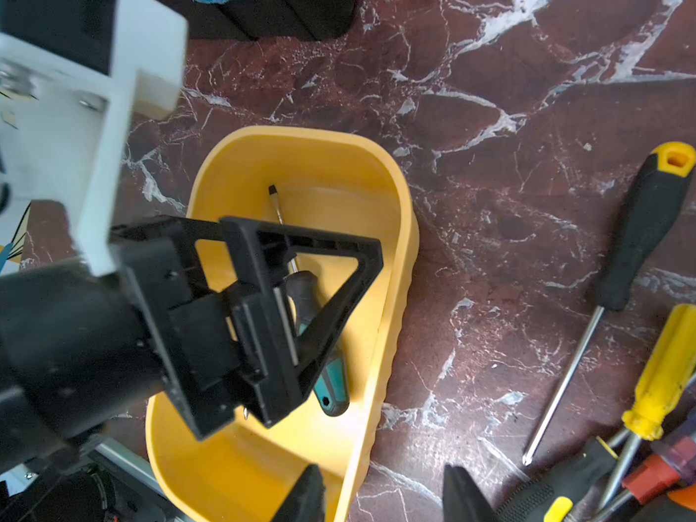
How far past the fingertips, in the pointing direction, is the yellow-handled screwdriver @ 681,344?
Answer: 8.1 centimeters
Tell me whether the yellow-handled screwdriver @ 681,344 sits left of the fingers. (yes/no)
Answer: No
